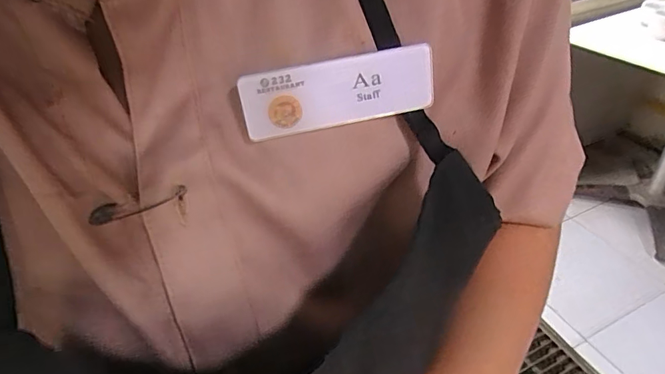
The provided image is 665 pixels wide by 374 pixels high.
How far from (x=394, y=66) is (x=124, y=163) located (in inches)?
4.43

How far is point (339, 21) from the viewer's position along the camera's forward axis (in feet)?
0.55

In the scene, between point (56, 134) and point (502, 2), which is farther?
point (502, 2)

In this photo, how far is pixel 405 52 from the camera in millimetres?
171

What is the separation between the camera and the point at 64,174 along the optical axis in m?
0.16

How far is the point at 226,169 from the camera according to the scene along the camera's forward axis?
171 millimetres

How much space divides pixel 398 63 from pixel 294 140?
0.05 metres

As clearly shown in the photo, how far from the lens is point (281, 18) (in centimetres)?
16.8

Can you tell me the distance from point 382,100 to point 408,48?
0.02 metres

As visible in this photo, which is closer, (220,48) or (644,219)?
(220,48)

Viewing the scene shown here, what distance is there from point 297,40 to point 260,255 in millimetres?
87

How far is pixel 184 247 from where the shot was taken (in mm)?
170

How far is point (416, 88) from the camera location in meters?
0.18

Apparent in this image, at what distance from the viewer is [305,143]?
0.584ft

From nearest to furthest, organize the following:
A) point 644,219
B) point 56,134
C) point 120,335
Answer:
1. point 56,134
2. point 120,335
3. point 644,219

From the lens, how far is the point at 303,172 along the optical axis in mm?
179

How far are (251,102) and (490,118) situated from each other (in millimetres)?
114

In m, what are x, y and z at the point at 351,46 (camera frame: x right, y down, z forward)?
(0.007, -0.054, 0.170)

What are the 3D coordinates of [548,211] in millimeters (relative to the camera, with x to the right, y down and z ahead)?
(143, 16, 292)

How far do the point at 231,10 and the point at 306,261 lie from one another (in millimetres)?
106

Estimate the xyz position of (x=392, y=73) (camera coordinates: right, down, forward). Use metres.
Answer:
(0.024, -0.044, 0.172)

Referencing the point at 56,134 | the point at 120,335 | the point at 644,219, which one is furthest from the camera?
the point at 644,219

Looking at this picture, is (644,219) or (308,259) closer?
(308,259)
